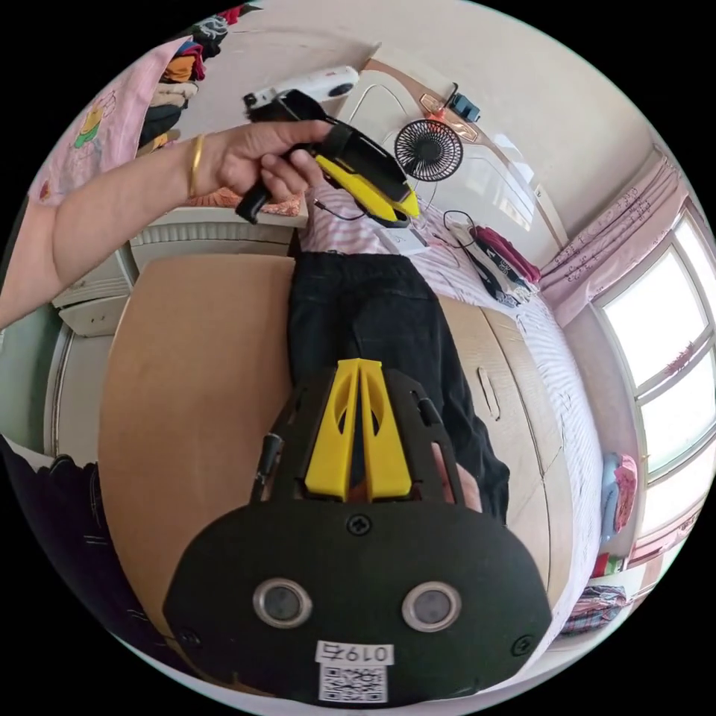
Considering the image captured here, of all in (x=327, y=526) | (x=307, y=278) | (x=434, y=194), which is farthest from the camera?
(x=434, y=194)

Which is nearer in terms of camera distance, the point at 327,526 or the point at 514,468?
the point at 327,526

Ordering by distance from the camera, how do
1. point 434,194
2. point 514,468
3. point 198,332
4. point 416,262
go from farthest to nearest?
point 434,194
point 416,262
point 514,468
point 198,332

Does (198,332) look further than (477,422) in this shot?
No

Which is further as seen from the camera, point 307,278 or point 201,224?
point 201,224

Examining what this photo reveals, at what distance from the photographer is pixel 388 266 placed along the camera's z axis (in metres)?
0.365

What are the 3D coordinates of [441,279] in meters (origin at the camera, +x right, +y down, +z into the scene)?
(0.258, -0.259, 0.612)

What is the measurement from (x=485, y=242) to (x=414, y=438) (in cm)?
108.5

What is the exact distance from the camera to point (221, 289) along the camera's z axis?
0.268 metres

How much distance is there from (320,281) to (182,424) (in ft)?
0.881

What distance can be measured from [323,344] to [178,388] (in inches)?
7.67

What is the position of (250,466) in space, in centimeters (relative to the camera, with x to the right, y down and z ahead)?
(-12.3, 11.8, 19.5)

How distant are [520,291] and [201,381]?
3.831 ft

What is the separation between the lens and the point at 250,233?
538 mm

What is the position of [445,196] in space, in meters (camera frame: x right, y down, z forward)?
(0.477, -0.916, 0.902)

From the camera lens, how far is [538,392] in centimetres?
59.6

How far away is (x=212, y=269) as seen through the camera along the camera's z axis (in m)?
0.275

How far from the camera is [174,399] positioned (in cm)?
18.7

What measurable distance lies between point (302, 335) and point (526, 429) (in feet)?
2.062

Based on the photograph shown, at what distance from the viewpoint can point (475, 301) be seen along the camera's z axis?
2.197 ft

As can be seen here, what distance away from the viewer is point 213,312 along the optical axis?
0.821 feet

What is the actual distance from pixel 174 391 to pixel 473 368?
0.565m

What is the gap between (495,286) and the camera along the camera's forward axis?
0.806 meters
